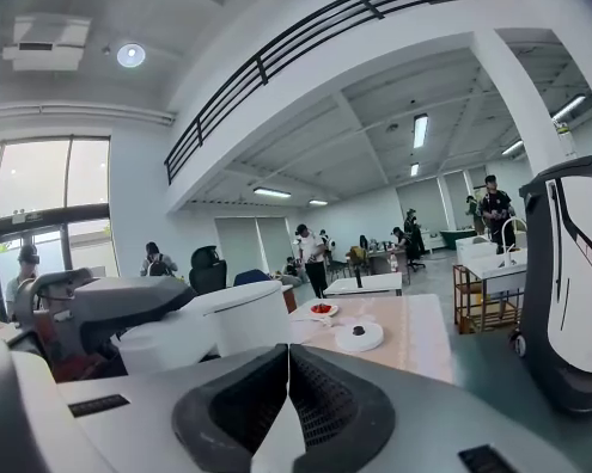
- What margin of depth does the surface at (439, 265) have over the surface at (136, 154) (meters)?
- Seen from the camera, the surface at (439, 265) lies further off than the surface at (136, 154) by about 0.81 meters.
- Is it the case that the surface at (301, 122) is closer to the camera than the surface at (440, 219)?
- Yes.
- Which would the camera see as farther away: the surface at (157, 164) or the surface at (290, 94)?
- Between the surface at (290, 94) and the surface at (157, 164), the one that lies farther from the camera is the surface at (157, 164).
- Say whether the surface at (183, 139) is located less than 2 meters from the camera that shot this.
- No.
